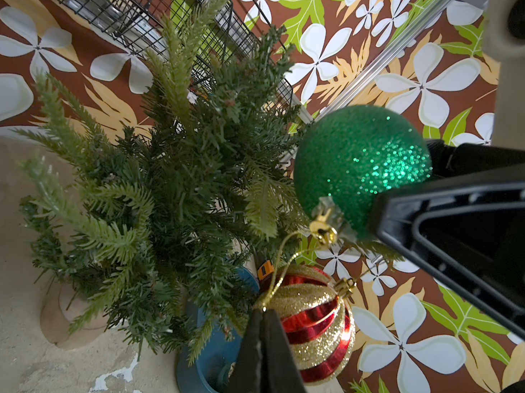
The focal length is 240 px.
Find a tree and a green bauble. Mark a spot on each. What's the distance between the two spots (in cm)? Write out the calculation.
Tree: pixel (189, 201), depth: about 17.7 cm
Green bauble: pixel (363, 153), depth: about 8.8 cm
Gap across the image: about 9.3 cm
Depth gap = 17.7 - 8.8 = 8.9 cm
Total distance = sqrt(gap across the image^2 + depth gap^2) = sqrt(9.3^2 + 8.9^2) = 12.9 cm
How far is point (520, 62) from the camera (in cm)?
11.4
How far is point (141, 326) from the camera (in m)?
0.174
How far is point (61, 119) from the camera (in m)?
0.137
